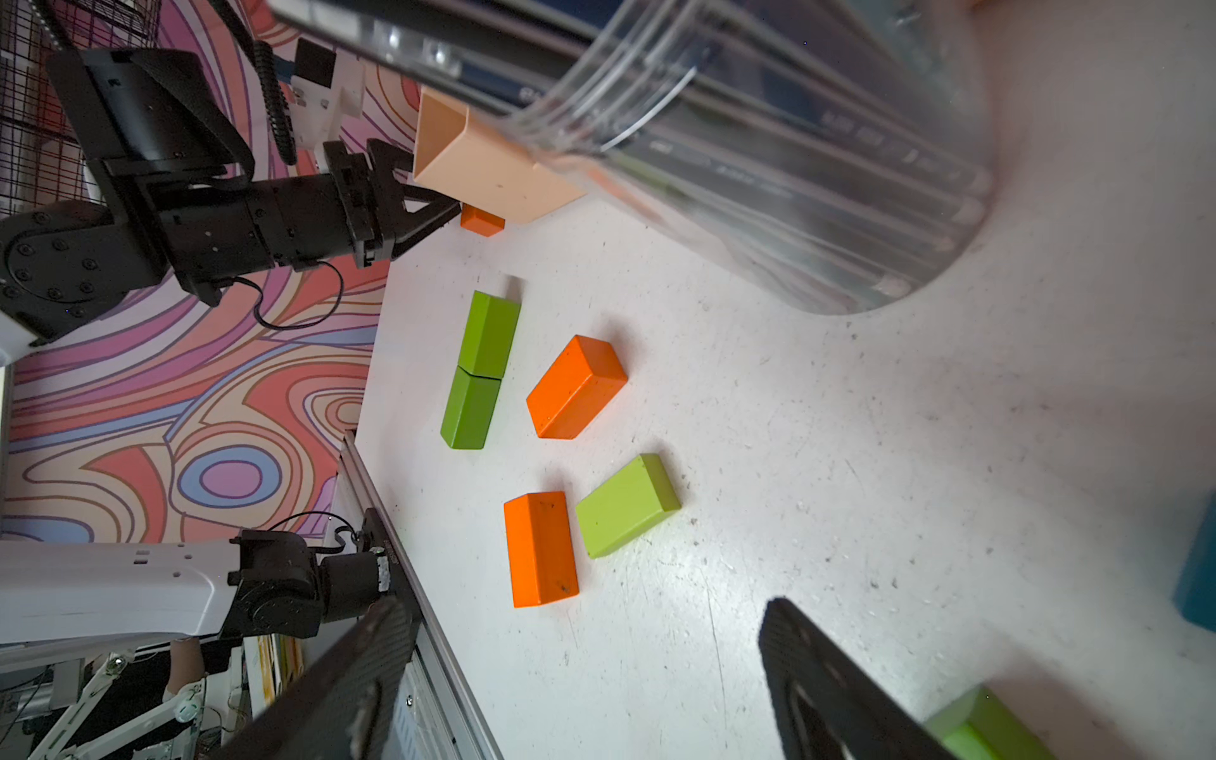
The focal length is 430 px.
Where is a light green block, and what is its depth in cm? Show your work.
Position in the image: (635, 500)
Opposite edges: (607, 480), (641, 533)
Apparent span = √((641 − 607)² + (533 − 480)²) = 63 px
Physical span ≈ 3.1 cm
Distance = focal length × physical span ÷ apparent span = 430 × 3.1 ÷ 63 = 21.2 cm
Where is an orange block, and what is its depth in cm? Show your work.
Position in the image: (584, 378)
Opposite edges: (536, 429), (612, 347)
Apparent span = √((612 − 536)² + (429 − 347)²) = 112 px
Physical span ≈ 6.7 cm
Distance = focal length × physical span ÷ apparent span = 430 × 6.7 ÷ 112 = 25.7 cm
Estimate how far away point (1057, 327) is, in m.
0.13
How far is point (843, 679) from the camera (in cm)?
6.9
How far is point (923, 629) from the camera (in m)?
0.14
